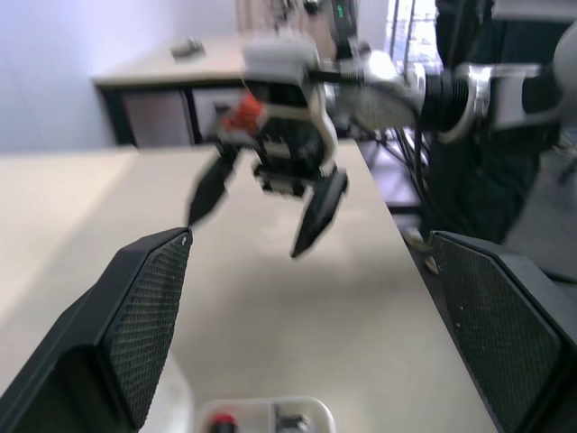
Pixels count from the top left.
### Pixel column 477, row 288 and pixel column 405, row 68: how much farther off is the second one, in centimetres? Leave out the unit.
22.1

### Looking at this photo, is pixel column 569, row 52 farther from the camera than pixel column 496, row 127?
no

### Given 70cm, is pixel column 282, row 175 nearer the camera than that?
yes

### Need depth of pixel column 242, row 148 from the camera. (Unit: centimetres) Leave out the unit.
29.6

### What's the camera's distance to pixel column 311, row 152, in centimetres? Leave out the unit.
27.8

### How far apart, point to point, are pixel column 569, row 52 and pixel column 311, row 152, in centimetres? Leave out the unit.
21.2

